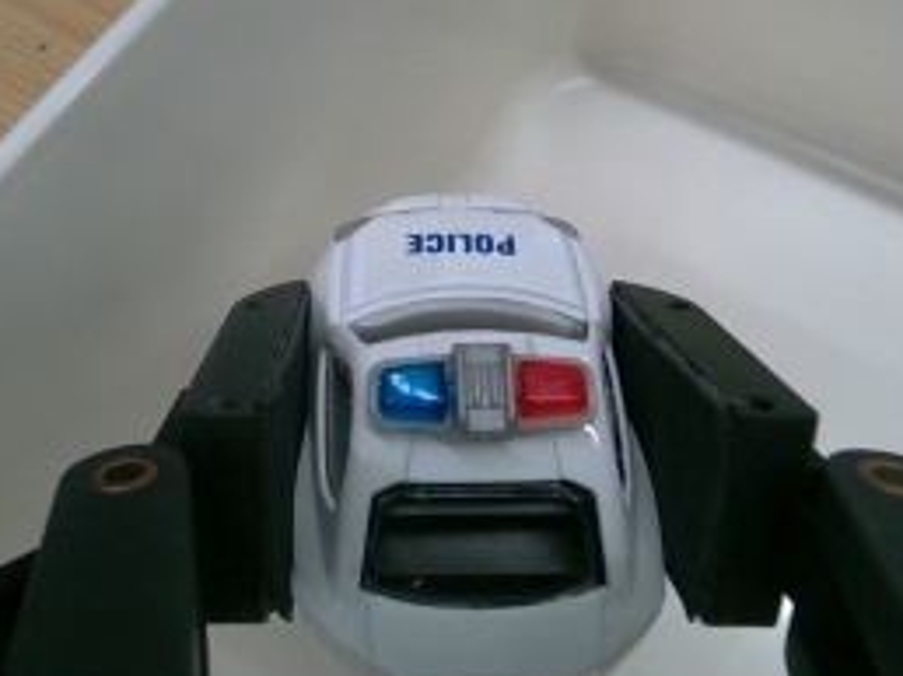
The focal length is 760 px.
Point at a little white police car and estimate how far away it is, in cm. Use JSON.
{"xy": [481, 562], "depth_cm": 7.5}
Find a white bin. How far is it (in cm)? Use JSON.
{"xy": [775, 78], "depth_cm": 16.6}
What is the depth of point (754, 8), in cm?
15.7
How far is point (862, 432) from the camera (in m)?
0.148
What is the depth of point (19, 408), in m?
0.094
